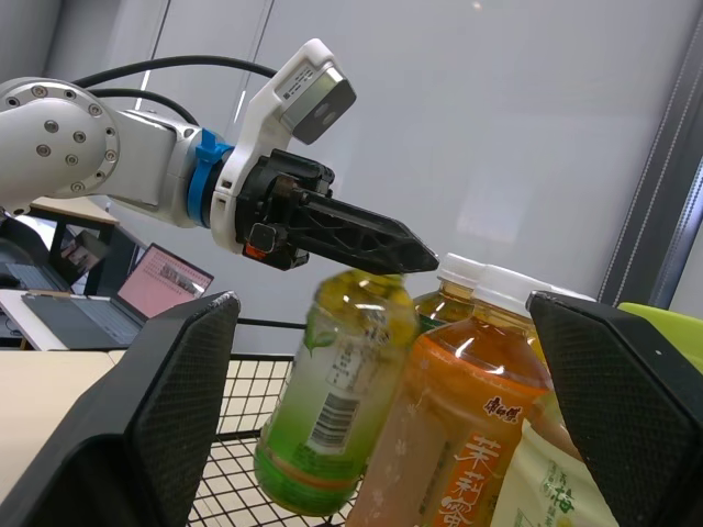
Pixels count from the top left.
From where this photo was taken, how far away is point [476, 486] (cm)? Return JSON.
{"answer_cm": 18.5}
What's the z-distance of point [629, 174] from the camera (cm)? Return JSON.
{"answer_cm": 66.4}
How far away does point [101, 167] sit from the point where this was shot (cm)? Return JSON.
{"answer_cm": 23.9}
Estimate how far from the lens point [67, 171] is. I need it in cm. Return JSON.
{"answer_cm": 22.9}
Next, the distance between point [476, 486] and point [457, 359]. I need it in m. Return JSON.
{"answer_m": 0.055}
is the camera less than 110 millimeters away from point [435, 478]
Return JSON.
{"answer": false}
